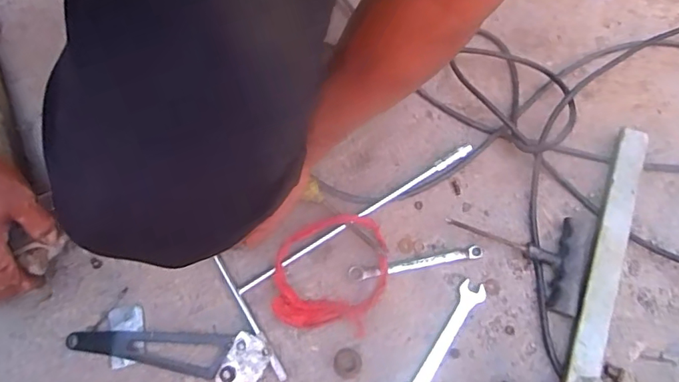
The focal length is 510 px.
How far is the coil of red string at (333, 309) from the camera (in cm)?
50.5
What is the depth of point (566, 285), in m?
0.504
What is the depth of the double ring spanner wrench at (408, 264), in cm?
51.3
